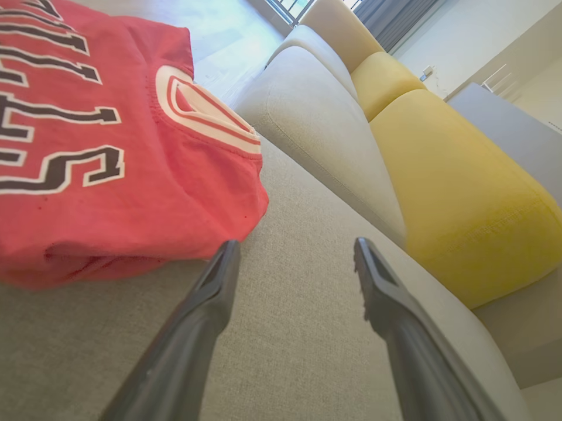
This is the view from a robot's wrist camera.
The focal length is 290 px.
(1) When you look at this photo, can you tell me which of the two, the point at (346,352) or the point at (509,336), is positioned farther away from the camera that took it?
Solution: The point at (509,336) is farther.
(2) For this image, is the point at (19,114) less than 67 mm away from the camera? (yes/no)
Solution: No
(3) Which object lies further away from the lens, the point at (552,75) or the point at (144,252)?
Solution: Farther: the point at (552,75)
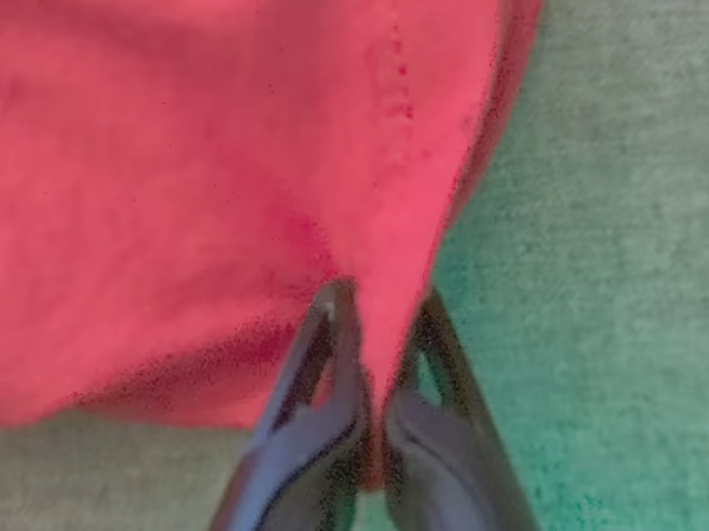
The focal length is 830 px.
(4) For this image, is the point at (550,443) less than 200 mm away from the camera? (yes/no)
Solution: Yes
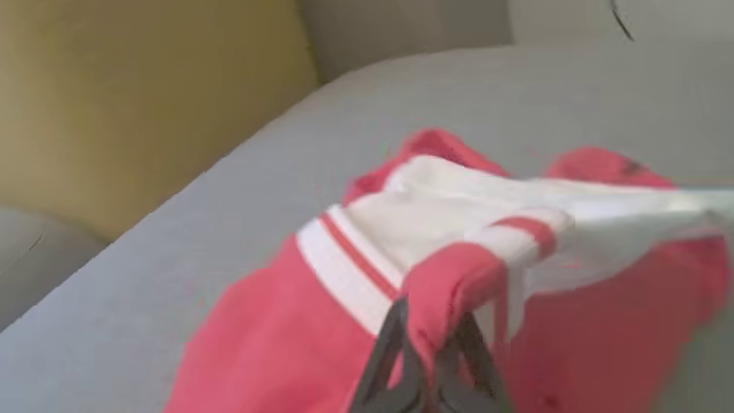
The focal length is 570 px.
(5) For this image, is the point at (455,29) less than 1000 mm away from the camera? (yes/no)
Solution: Yes
